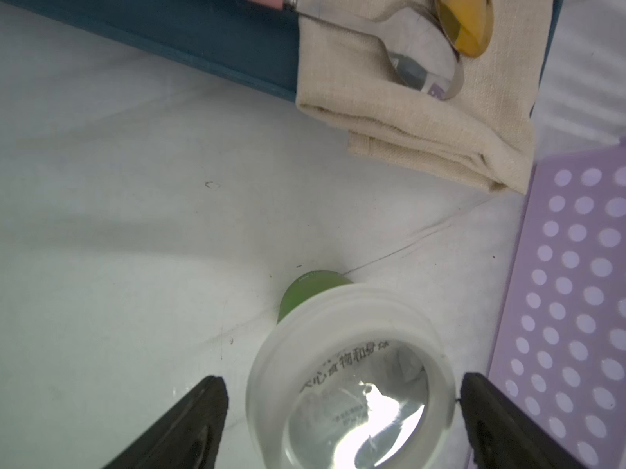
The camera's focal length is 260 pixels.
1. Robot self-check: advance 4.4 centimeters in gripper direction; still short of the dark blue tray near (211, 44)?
Yes
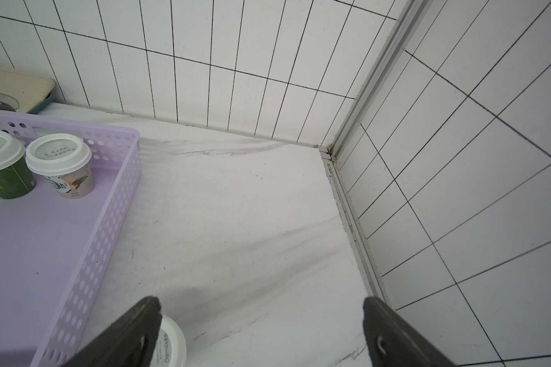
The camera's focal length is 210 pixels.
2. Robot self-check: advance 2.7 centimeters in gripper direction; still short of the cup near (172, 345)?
Yes
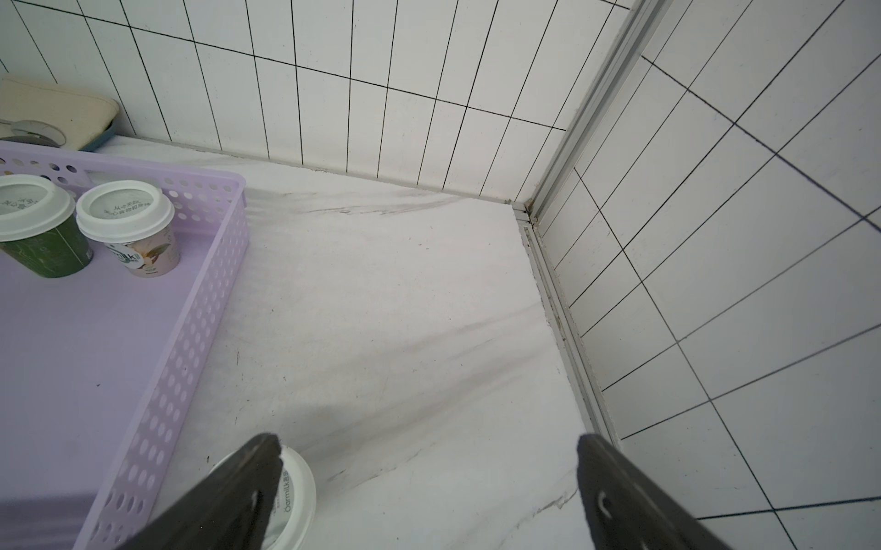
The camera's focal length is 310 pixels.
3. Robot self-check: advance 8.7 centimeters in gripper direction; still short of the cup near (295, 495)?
No
